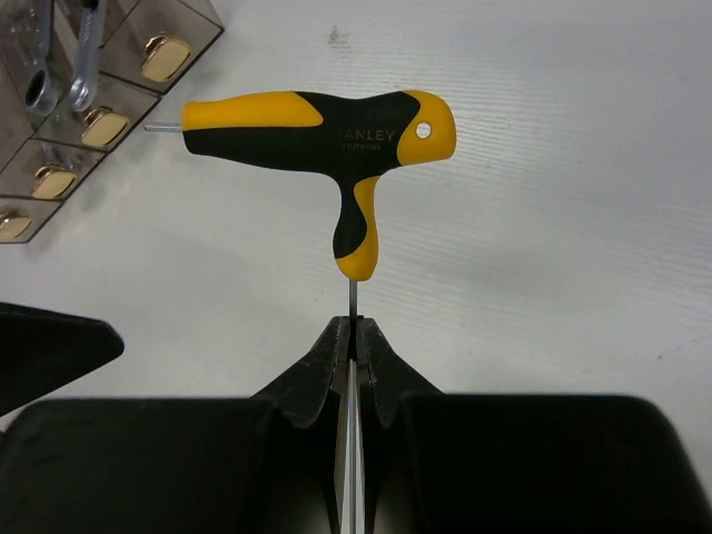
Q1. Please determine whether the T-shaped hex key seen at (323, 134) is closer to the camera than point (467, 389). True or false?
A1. true

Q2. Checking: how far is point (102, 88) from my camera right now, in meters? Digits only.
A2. 0.322

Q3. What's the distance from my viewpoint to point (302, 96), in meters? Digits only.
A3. 0.120

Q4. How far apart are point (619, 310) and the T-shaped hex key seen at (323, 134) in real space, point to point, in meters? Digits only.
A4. 0.194

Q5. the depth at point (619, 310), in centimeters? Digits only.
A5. 22.9

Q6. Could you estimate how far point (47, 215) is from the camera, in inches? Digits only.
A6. 16.8

